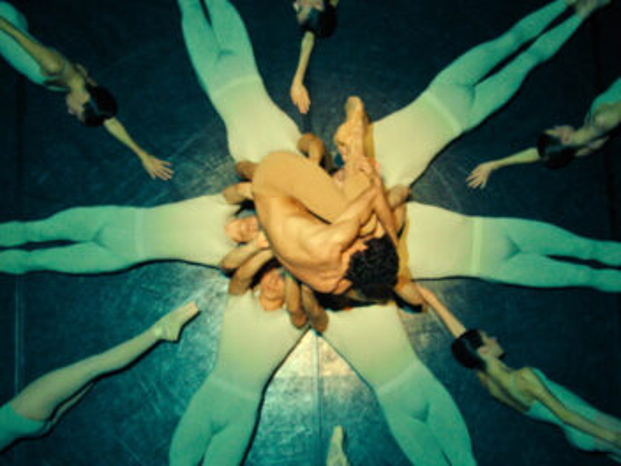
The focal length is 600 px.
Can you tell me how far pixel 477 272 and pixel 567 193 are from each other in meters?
0.76

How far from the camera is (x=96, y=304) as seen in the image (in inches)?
128

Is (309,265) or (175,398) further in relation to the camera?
(175,398)

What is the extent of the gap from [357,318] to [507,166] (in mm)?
1204

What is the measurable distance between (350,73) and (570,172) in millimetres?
1325

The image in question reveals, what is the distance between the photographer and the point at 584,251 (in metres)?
3.02

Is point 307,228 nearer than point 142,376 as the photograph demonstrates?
Yes

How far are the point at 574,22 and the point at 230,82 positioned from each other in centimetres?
186

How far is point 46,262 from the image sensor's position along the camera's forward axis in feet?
10.0

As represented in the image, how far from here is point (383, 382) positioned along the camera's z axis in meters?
2.91

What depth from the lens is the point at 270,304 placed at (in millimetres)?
2773

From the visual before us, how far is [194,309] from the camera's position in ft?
10.1

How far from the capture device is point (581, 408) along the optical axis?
9.40 ft

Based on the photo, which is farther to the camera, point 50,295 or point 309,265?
point 50,295

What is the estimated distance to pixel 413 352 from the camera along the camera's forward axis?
9.83 feet

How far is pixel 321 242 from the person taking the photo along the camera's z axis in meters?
1.70

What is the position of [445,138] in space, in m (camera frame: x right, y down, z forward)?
(0.68, -0.47, 3.01)

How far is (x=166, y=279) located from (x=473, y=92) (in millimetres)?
1906

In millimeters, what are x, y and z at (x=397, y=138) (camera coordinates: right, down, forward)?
(429, -465, 2946)

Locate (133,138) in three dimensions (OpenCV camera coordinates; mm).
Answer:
(-975, -519, 3264)

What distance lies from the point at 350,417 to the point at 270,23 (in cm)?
221
